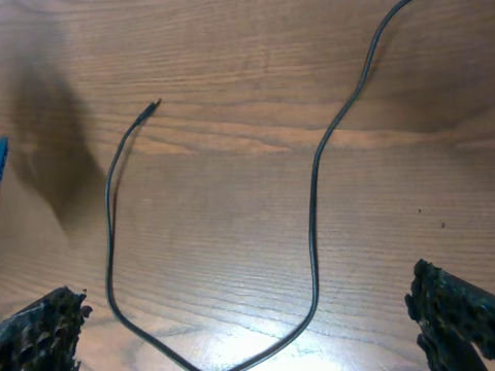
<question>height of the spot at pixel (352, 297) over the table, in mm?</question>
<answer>0</answer>
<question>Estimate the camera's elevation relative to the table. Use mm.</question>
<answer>317</answer>
